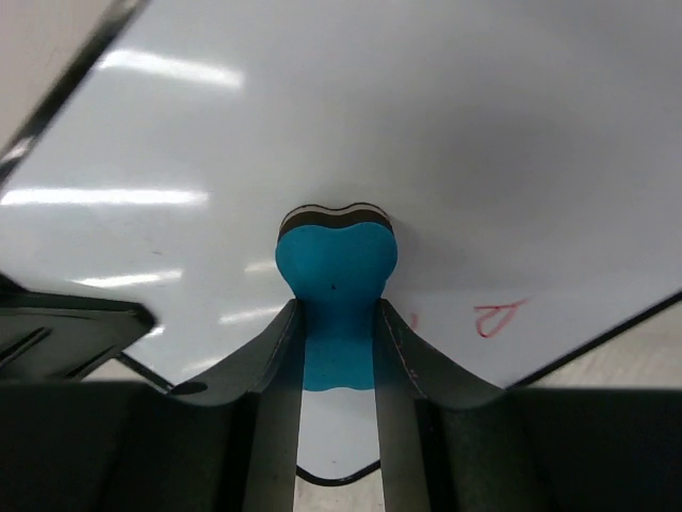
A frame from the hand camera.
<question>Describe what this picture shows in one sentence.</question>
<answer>A dark gripper has its two fingers on either side of a blue eraser with a dark felt layer, against a glossy whiteboard with a few red marks on it.</answer>
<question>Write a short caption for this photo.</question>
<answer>A gripper holds a blue eraser at a whiteboard.</answer>
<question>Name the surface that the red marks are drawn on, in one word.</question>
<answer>Whiteboard</answer>
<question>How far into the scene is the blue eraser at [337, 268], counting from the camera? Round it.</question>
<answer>14 cm</answer>
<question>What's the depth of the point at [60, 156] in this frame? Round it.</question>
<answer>14 cm</answer>
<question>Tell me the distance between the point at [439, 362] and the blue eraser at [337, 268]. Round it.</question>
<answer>6 cm</answer>
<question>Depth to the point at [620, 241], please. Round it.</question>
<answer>17 cm</answer>
